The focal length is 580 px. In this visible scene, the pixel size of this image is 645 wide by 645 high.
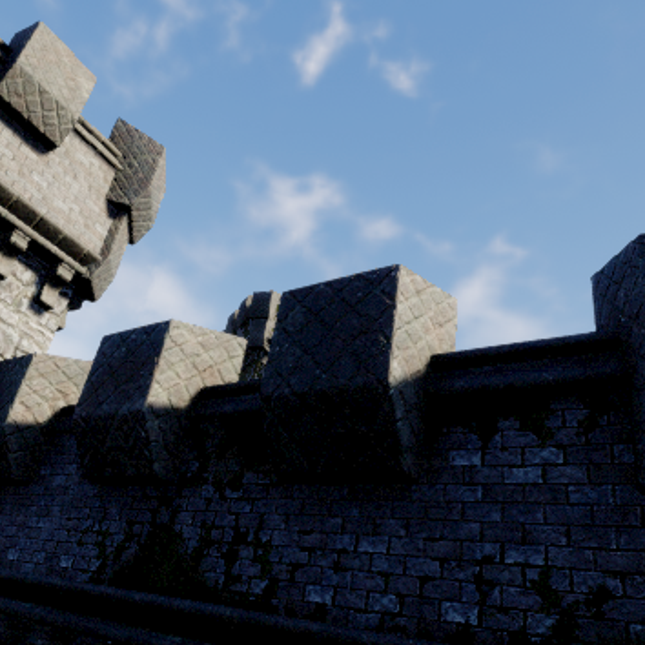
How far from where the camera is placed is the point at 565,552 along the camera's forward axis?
13.9 feet

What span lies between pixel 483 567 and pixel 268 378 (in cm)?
244

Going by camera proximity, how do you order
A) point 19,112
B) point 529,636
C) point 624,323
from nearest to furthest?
point 529,636, point 624,323, point 19,112

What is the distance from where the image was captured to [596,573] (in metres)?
4.09

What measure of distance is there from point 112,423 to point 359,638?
12.2ft

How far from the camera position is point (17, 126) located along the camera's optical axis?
10043 mm

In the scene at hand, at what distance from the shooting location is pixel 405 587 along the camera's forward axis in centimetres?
463

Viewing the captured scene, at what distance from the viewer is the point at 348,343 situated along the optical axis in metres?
5.29

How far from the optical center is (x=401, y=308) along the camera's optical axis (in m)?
5.32

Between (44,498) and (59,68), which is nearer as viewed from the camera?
(44,498)

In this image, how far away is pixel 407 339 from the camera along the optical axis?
5310 mm

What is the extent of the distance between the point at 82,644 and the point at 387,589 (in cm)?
383

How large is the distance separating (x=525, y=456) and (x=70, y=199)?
941cm

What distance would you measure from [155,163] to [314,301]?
7.96 meters

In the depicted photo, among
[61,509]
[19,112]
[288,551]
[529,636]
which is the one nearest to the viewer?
[529,636]

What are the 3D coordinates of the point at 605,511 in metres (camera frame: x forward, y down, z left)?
(4.27, 1.33, -1.95)

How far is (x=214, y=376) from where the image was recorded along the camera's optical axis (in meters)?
7.47

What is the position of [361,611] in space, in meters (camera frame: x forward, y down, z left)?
(4.70, 2.36, -0.30)

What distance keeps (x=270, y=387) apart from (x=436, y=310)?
1.87 meters

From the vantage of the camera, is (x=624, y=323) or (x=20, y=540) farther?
(x=20, y=540)

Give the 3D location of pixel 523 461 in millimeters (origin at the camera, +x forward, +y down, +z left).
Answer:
(4726, 1104, -1546)

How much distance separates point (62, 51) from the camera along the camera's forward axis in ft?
34.7
